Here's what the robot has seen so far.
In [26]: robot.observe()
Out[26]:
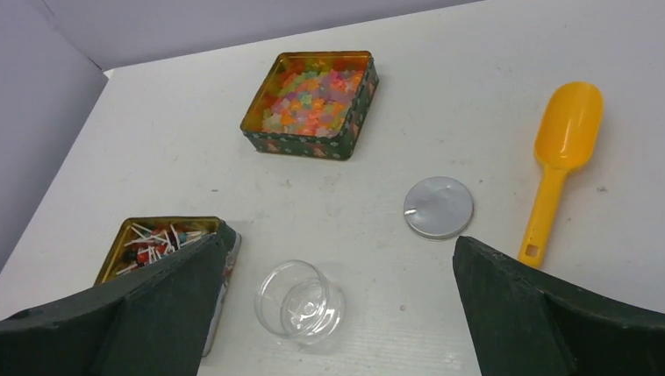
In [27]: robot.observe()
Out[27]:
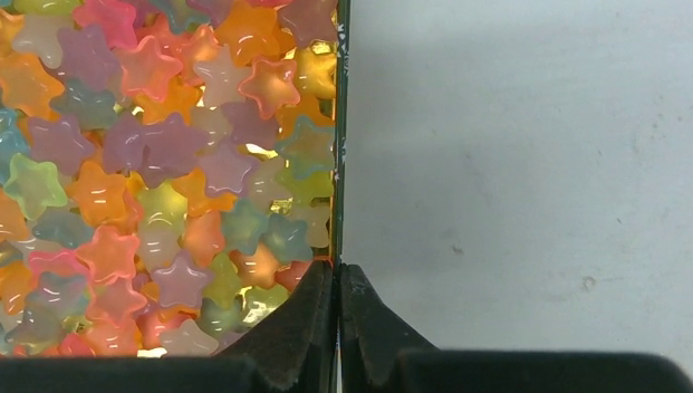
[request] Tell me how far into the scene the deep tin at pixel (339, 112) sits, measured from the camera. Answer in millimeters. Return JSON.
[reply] {"estimate_mm": 168}
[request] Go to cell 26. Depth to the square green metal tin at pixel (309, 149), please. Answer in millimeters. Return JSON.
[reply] {"estimate_mm": 558}
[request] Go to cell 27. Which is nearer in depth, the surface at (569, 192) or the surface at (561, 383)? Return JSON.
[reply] {"estimate": "surface at (561, 383)"}
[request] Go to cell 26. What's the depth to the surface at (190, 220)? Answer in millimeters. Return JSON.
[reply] {"estimate_mm": 533}
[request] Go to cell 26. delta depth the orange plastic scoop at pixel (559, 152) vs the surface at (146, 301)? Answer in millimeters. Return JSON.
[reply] {"estimate_mm": 318}
